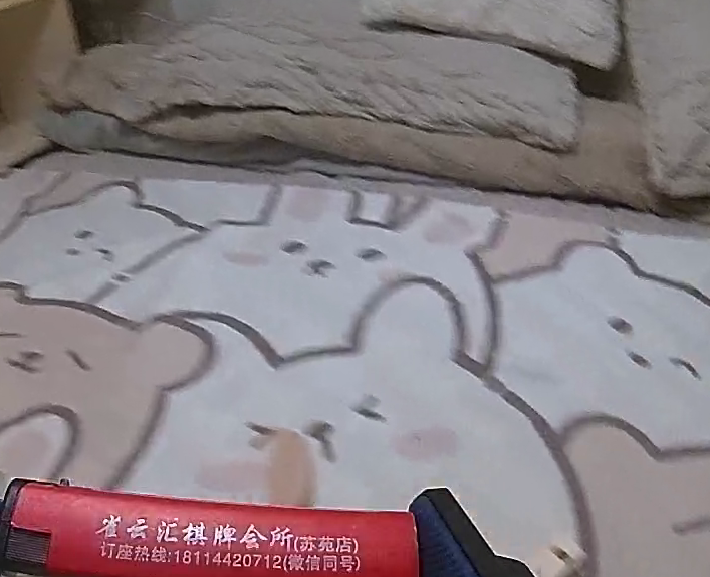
1. What distance is the spot at (348, 546) from the camera at? (Unit: metres) Round it. Answer in JSON.
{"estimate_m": 0.10}
2. What depth does the camera see the spot at (708, 267) at? (Unit: metres) Round it. Answer in JSON.
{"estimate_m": 0.57}
3. Please give distance of the spot at (348, 546) from the spot at (140, 235). (Unit: metres) Round it. Answer in JSON.
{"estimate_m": 0.65}
